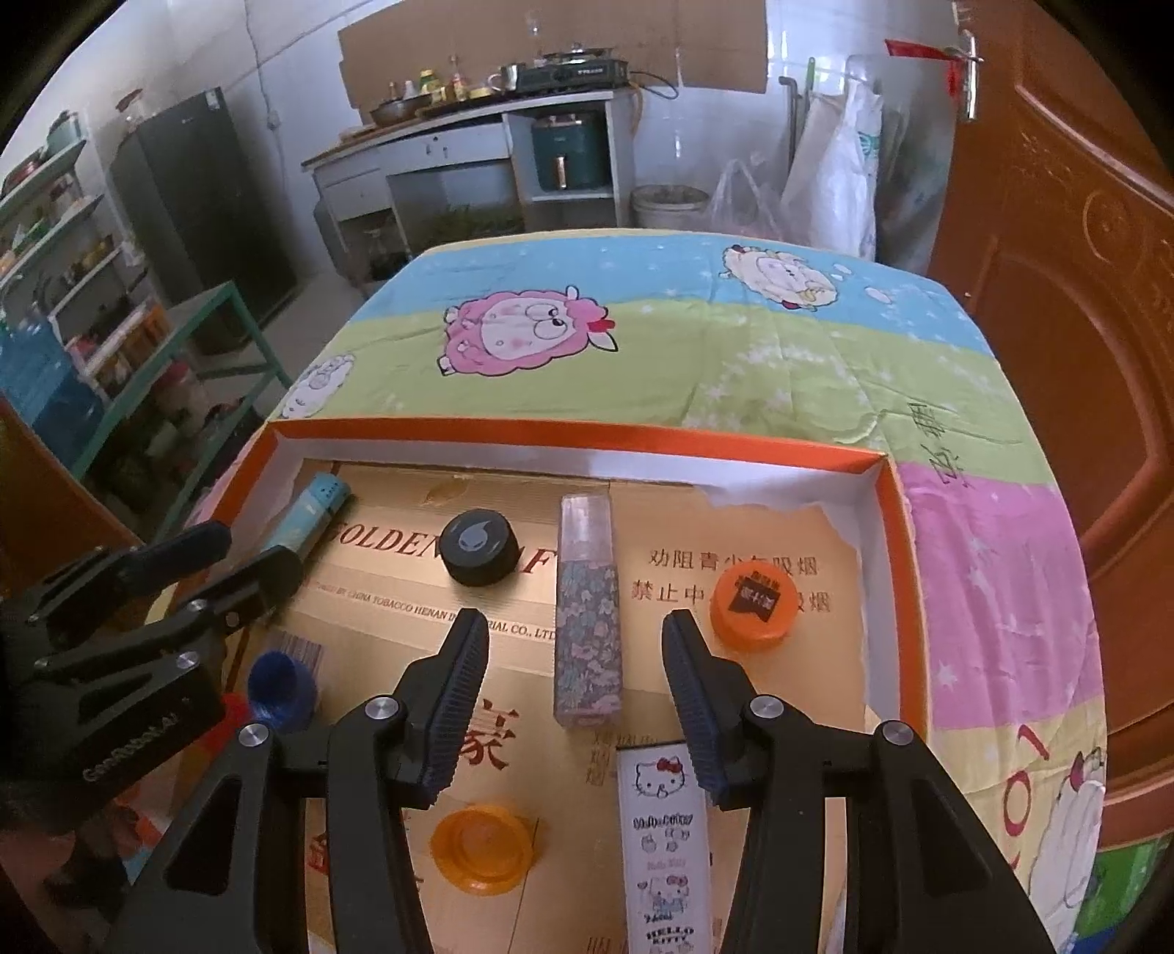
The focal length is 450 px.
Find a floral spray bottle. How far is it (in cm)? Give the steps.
Pixel: (588, 617)
Opposite edges: (555, 610), (618, 611)
Size in the image = √((618 − 555)² + (611 − 610)²) = 63 px
Actual size ≈ 1.9 cm
Distance = focal length × actual size / size in the image = 450 × 1.9 / 63 = 13.6 cm
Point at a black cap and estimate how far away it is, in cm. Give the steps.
Pixel: (479, 547)
Opposite edges: (445, 566), (512, 529)
Size in the image = √((512 − 445)² + (566 − 529)²) = 77 px
Actual size ≈ 2.8 cm
Distance = focal length × actual size / size in the image = 450 × 2.8 / 77 = 16.4 cm
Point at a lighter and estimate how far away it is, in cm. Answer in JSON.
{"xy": [312, 514], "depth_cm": 18.5}
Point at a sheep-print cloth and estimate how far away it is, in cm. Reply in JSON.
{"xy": [661, 368], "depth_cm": 23.5}
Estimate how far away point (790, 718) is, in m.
0.071
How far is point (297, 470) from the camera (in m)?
0.222
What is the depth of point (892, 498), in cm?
13.6
